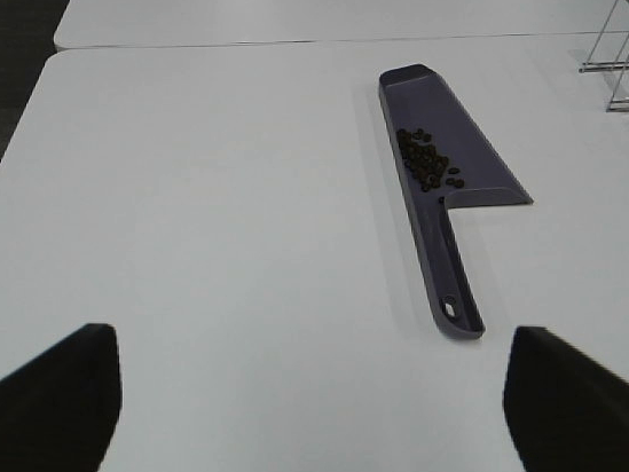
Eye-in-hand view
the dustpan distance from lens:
434 millimetres
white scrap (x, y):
not in the image
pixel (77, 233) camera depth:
461 millimetres
